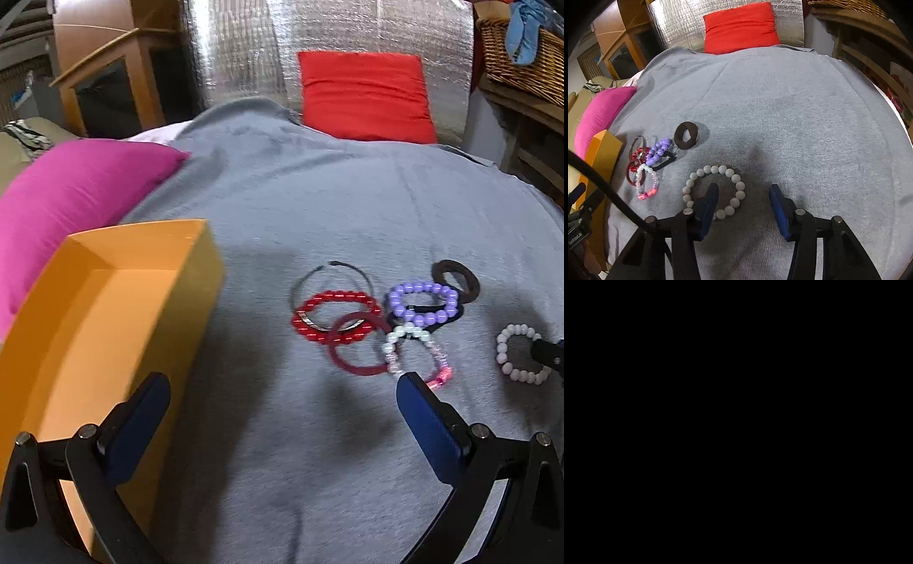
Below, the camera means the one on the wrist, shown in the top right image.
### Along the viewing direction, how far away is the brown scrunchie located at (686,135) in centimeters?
about 19.2 cm

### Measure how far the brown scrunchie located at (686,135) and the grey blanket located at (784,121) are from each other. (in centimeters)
about 14.7 cm

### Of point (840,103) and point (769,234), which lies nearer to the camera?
point (769,234)

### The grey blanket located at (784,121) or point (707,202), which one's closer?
point (707,202)

